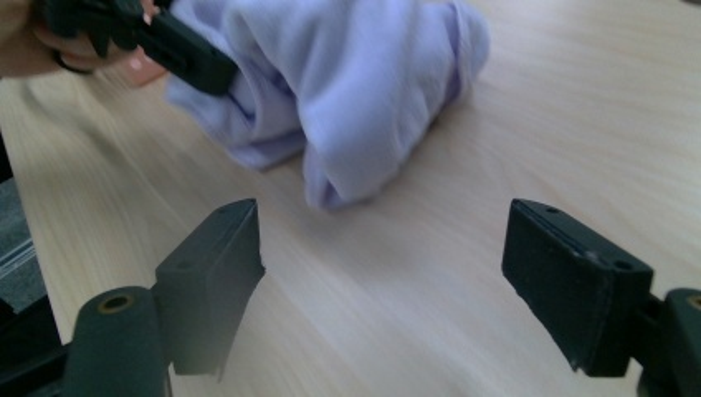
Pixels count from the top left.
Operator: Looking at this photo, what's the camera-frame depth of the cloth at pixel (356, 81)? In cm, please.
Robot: About 18.1 centimetres
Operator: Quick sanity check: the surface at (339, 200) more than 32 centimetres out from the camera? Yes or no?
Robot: No
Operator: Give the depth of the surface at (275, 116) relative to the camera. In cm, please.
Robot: About 21.6 centimetres
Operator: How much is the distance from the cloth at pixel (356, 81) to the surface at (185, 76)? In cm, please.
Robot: About 9.5 centimetres
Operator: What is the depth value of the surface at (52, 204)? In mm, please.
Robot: About 275 millimetres
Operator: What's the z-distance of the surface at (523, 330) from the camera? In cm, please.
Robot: About 16.3 centimetres
